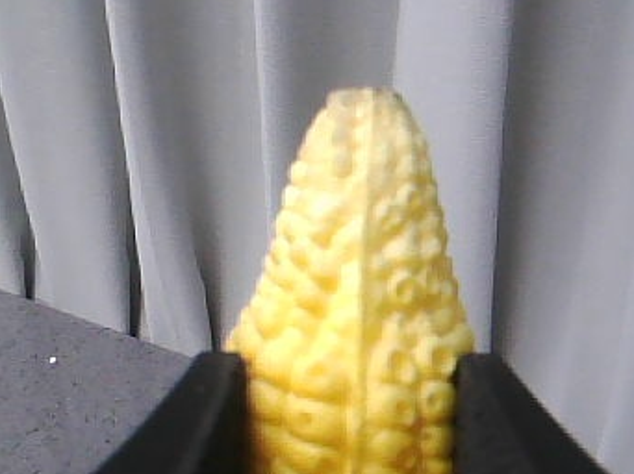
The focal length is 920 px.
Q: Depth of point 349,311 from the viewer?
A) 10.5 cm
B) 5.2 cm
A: A
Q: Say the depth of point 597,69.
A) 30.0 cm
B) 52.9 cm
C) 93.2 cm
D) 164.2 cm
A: B
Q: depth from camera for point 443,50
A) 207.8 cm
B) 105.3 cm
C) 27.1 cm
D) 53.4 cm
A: D
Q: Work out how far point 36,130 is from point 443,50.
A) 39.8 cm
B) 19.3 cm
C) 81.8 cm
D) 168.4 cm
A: A
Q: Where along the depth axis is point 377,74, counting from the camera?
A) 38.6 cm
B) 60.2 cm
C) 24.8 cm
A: B
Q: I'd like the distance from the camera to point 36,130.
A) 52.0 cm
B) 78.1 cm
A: B
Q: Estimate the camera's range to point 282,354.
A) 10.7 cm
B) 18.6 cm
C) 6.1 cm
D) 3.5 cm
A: A
